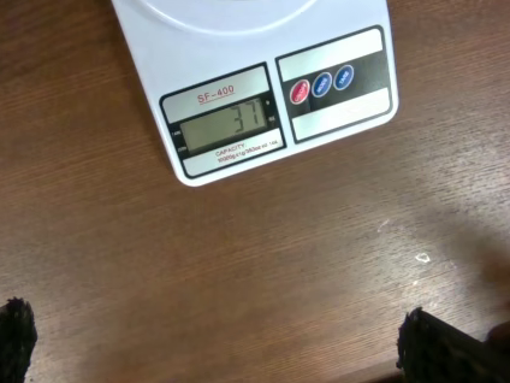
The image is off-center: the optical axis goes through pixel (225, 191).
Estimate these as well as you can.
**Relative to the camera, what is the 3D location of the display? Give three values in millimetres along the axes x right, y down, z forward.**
(5, -43, 244)

